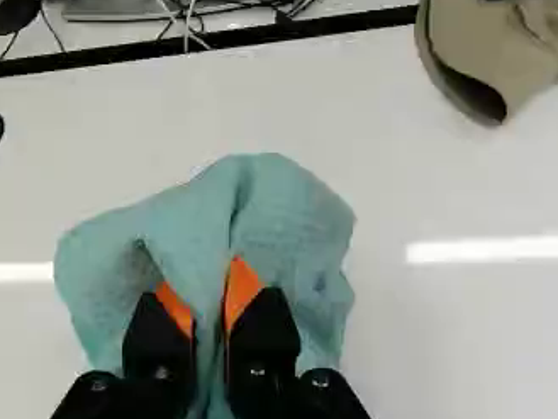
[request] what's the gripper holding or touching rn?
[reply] It's touching a piece of crumpled cloth, teal in color.
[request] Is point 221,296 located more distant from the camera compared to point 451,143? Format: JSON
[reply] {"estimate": false}
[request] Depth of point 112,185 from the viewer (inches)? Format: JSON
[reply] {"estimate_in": 15.2}
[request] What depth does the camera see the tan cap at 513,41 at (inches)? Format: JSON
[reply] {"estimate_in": 17.9}
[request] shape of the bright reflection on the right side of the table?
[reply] a long, thin horizontal strip
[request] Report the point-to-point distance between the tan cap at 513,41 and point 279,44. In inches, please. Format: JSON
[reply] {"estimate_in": 9.4}
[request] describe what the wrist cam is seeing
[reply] A black gripper with orange tips is at a crumpled teal cloth on a shiny white table, with a tan fabric item at the upper right and some cables along the top.
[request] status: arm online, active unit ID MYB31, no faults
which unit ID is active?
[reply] The active unit ID is MYB31.
